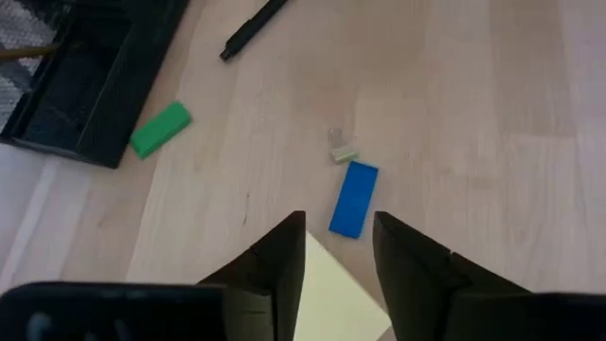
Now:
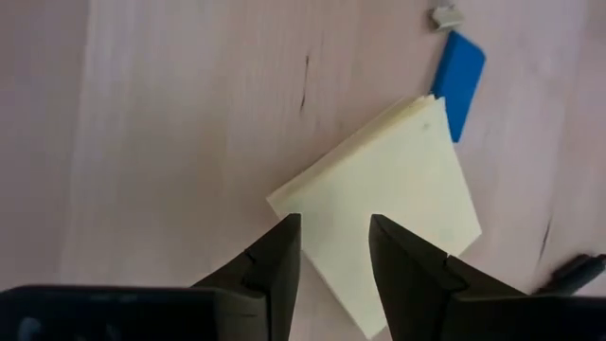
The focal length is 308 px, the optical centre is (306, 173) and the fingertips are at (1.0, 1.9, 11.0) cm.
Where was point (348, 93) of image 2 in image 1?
[274, 211]
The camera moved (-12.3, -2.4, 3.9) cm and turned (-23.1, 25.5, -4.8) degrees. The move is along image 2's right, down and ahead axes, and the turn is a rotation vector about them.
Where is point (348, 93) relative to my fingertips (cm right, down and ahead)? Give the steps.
In image 1: (274, 211)
Lens distortion: small
With the camera's turn undone = (274, 211) rotated by (23.1, -25.5, 4.8) degrees = (113, 67)
Shift in x = 113 - 348 = -235 px
Pixels from centre = 113 - 306 = -193 px
Depth = (focal length * move right - pixels from centre * move ahead) / shift = (308 * (-12.3) - (-193) * 3.9) / (-235) = (-3788.4 - (-752.7)) / (-235) = -3035.7 / (-235) = 12.9 cm
Right of the camera = (x - centre x) * depth / focal length = (348 - 306) * 12.9 / 308 = 1.8 cm
Down from the camera = (y - centre y) * depth / focal length = (93 - 173) * 12.9 / 308 = -3.4 cm
Offset = (right, down, depth) - fingertips = (1.8, -3.4, 12.9) - (1.0, 1.9, 11.0) = (0.8, -5.3, 1.9) cm
Is that point where the fingertips would close? no
